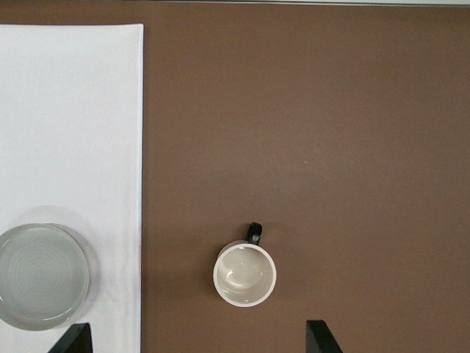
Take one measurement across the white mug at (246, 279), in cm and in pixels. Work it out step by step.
Physical size ≈ 10.5 cm
Opposite edges: (233, 241), (255, 305)
Apparent size = √((255 − 233)² + (305 − 241)²) = 68 px
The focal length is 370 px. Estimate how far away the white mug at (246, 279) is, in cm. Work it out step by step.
Depth = focal length × physical size ÷ apparent size = 370 × 10.5 ÷ 68 = 57.1 cm
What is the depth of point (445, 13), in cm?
63.4
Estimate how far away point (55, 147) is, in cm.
63.8
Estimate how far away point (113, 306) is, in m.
0.635
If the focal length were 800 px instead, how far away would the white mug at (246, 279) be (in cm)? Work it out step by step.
Depth = focal length × physical size ÷ apparent size = 800 × 10.5 ÷ 68 = 123.5 cm
